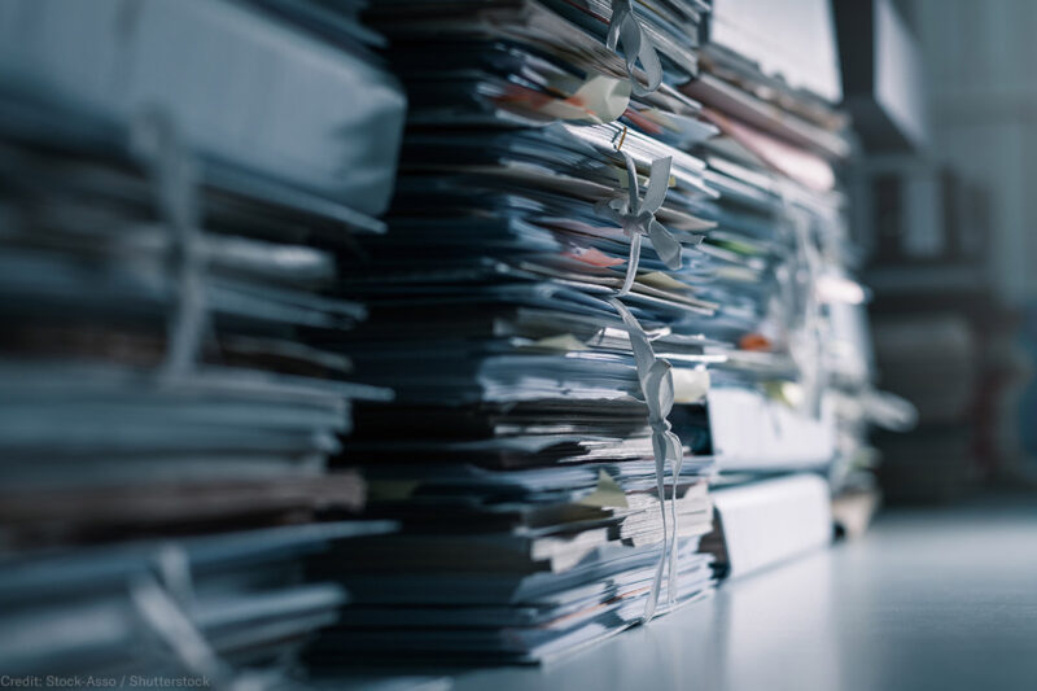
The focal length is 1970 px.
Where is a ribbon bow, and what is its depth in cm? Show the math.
Position in the image: (661, 441)
Endpoints: (622, 304), (672, 602)
Span in pixels = sqrt((672 - 622)**2 + (602 - 304)**2) = 302 px
Physical span ~ 21.0 cm
Distance from the camera = focal length * physical span / span in pixels = 1970 * 21.0 / 302 = 137.0 cm
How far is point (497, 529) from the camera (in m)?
1.230
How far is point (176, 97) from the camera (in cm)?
103.0
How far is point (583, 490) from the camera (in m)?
1.303
